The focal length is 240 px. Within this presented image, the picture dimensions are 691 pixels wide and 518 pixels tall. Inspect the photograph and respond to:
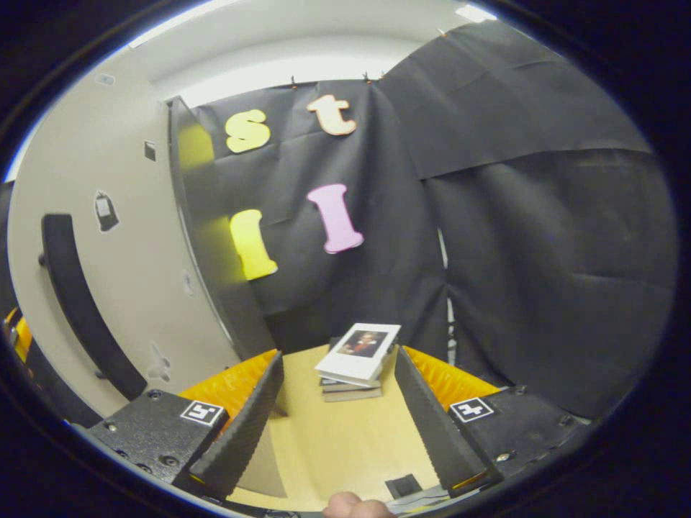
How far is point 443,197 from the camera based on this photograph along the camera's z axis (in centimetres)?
90.4

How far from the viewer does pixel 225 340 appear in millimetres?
374

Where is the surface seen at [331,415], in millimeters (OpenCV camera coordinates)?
(-31, 472, 481)

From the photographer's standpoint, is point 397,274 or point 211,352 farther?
point 397,274

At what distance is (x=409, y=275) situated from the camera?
1004 millimetres

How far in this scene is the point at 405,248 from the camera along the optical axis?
39.31 inches

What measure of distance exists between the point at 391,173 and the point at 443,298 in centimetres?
71.6

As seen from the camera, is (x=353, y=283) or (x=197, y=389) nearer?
(x=197, y=389)

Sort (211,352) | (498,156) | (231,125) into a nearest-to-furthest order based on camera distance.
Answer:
(211,352) < (498,156) < (231,125)

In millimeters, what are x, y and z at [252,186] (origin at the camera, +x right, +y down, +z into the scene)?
(-405, -364, 910)

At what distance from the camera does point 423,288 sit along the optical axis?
1029mm

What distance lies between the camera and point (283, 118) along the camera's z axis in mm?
885

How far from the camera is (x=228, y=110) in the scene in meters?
0.800

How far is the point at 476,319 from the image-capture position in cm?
92.1

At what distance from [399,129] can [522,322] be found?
1.124 metres

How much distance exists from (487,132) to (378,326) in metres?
0.846

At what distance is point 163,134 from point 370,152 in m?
0.866

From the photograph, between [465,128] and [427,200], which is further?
[427,200]

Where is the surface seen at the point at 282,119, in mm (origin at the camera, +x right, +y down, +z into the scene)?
(-289, -764, 885)

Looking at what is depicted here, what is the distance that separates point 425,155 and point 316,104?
59.7 centimetres

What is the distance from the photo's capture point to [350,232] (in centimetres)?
95.2

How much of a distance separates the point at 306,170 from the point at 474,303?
1.009m

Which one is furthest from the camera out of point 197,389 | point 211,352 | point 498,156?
point 498,156
